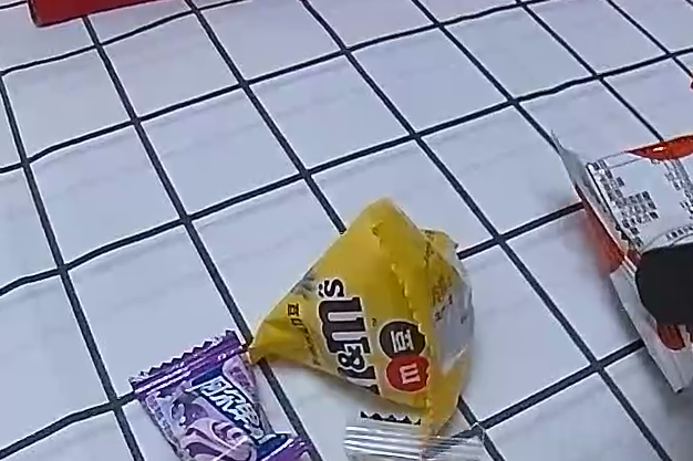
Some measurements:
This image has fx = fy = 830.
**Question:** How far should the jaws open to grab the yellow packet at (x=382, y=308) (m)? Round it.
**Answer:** Something like 0.04 m.

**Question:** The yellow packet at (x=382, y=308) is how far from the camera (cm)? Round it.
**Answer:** Maybe 17 cm.

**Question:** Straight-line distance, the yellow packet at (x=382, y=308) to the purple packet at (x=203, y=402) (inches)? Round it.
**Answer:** Just about 2 in.

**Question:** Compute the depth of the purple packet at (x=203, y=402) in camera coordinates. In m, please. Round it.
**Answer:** 0.18 m from the camera.

